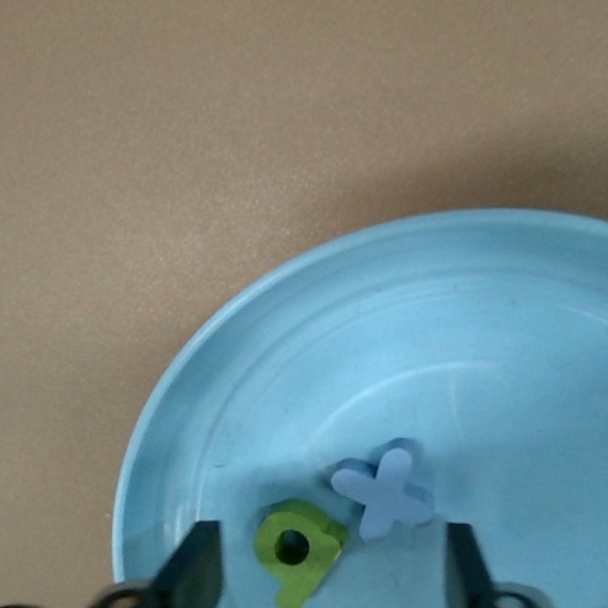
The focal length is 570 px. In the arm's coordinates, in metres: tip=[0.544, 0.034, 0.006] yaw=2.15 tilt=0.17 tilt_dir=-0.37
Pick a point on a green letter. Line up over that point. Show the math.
Green letter: pixel (297, 549)
Spot straight below the gripper: (331, 568)
Gap right in the image ≈ -0.011 m
Gap up in the image ≈ 0.003 m
Image right, in the arm's axes = (cos(yaw), sin(yaw)) = (cos(2.15), sin(2.15)) = (-0.547, 0.837)
Image up, in the arm's axes = (-sin(yaw), cos(yaw)) = (-0.837, -0.547)
Move = gap right × image right + gap up × image up = -0.011 × (-0.547, 0.837) + 0.003 × (-0.837, -0.547) = (0.004, -0.011) m
Goal = tip + move = (0.544, 0.034) + (0.004, -0.011) = (0.548, 0.023) m
Length of the move = √(0.004² + (-0.011)²) = 0.012 m
Lined up before moving (within 0.02 m)? 0.012 < 0.02, so yes
